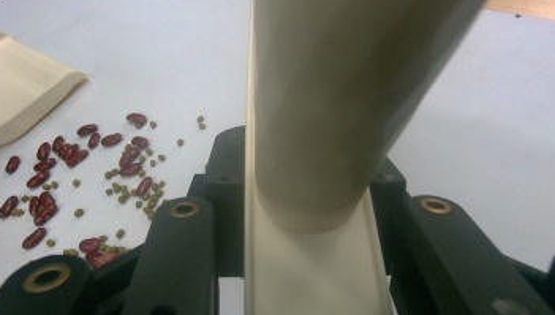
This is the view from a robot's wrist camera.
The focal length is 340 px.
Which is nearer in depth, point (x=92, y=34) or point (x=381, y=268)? Point (x=381, y=268).
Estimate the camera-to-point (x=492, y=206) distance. 7.0 inches.
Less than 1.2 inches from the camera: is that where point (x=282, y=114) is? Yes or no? No.
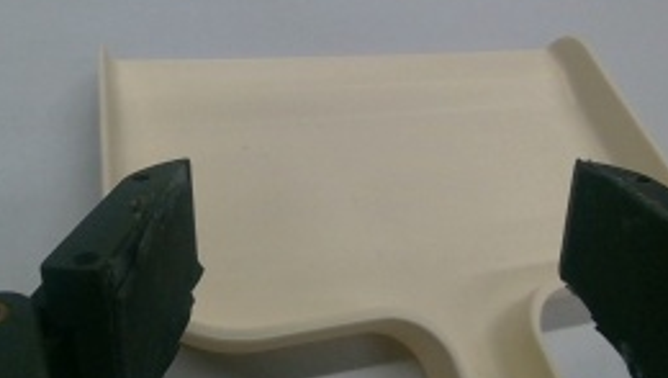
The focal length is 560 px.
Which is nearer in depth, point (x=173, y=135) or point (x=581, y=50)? Point (x=173, y=135).
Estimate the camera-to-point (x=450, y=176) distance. 7.3 inches.
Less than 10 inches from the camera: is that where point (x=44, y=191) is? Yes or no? Yes.
